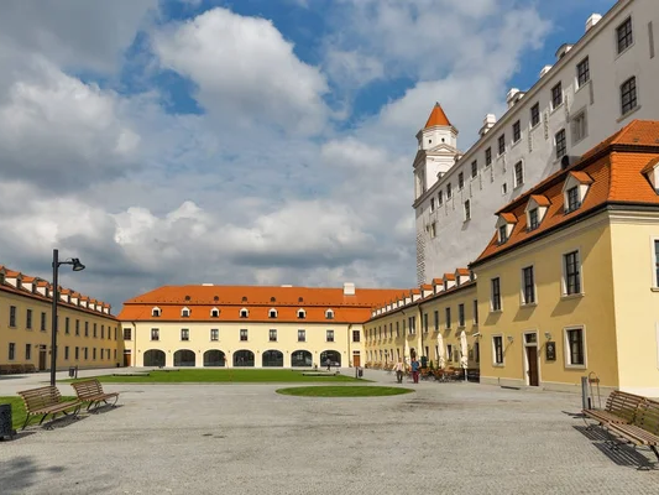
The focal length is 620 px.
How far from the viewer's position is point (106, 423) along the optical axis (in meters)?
14.6

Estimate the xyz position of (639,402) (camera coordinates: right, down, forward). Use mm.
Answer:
(5538, 2769, 11194)

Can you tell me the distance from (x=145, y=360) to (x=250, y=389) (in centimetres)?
5602

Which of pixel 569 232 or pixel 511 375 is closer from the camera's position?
pixel 569 232

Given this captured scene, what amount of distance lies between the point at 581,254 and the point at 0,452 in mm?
19466

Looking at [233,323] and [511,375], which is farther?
[233,323]

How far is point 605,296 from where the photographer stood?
70.2 feet

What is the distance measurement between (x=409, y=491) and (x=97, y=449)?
5.98m

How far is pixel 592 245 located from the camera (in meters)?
22.2

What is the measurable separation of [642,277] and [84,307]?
5928 centimetres

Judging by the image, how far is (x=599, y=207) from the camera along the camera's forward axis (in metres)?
21.3

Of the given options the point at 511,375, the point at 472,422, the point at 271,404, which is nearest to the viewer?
the point at 472,422

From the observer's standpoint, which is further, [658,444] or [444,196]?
[444,196]

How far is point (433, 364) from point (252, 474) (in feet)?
119

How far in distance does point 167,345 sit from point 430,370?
1826 inches

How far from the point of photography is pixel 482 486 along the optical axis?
820cm

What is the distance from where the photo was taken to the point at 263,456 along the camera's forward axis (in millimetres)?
10340

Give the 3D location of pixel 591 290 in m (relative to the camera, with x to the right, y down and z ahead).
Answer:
(9.31, 1.52, 22.26)

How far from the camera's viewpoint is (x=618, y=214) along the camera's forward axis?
2117cm

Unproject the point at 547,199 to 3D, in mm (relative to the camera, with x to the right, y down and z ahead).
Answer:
(9259, -2026, 26650)

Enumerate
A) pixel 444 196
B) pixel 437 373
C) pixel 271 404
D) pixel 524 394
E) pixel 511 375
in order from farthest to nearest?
pixel 444 196
pixel 437 373
pixel 511 375
pixel 524 394
pixel 271 404

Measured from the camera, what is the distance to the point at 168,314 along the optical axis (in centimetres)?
7847

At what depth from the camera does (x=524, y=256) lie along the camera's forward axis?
27.4m
